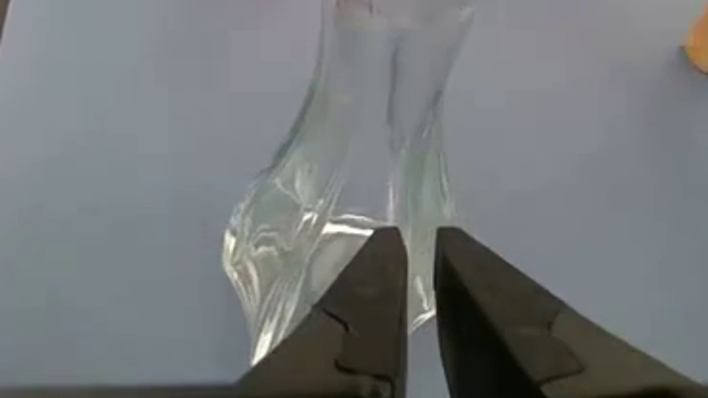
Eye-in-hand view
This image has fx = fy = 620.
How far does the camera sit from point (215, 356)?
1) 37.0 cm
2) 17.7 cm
2
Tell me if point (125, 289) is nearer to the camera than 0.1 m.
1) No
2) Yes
1
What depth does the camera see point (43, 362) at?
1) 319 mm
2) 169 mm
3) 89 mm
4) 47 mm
2
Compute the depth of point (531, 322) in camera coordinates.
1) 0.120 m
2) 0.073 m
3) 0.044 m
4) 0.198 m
2
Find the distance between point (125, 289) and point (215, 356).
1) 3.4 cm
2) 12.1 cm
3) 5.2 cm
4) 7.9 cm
1
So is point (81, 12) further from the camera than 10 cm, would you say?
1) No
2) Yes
2
